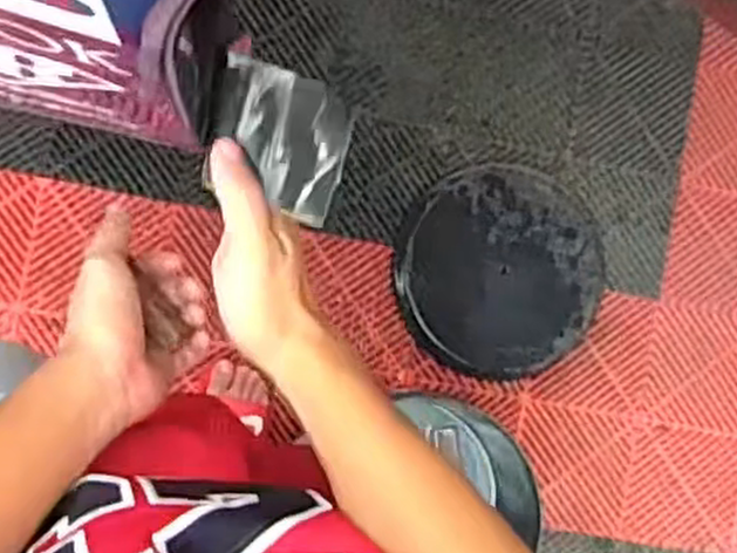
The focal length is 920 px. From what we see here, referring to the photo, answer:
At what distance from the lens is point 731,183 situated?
59.79 inches

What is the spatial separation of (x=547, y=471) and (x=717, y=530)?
30.2 cm

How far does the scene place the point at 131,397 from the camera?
52.1 centimetres

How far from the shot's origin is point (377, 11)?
1469mm

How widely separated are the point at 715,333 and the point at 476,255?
431 millimetres

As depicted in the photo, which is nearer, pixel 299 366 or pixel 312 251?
pixel 299 366

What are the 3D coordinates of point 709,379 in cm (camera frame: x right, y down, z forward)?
(56.2, 16.9, 150.5)

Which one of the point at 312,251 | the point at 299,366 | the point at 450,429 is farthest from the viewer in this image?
the point at 312,251

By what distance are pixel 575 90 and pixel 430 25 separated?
26.1cm

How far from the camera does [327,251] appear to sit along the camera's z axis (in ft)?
4.646

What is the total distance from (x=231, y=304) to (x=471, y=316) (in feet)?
3.278

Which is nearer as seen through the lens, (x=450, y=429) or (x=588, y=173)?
(x=450, y=429)

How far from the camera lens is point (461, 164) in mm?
1459

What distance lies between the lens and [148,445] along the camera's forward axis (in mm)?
536

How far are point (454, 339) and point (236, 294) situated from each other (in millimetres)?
999

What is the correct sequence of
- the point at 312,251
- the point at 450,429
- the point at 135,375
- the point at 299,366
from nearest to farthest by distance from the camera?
1. the point at 299,366
2. the point at 135,375
3. the point at 450,429
4. the point at 312,251

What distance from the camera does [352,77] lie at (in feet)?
4.754

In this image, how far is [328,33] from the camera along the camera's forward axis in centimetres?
145.6

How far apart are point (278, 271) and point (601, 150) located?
1154 mm

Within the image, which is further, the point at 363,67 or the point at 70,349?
the point at 363,67

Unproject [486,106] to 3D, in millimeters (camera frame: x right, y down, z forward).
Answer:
(190, -274, 1489)

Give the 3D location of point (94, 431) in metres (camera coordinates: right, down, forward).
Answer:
(-0.148, 0.084, 0.496)

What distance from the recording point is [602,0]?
1494 millimetres
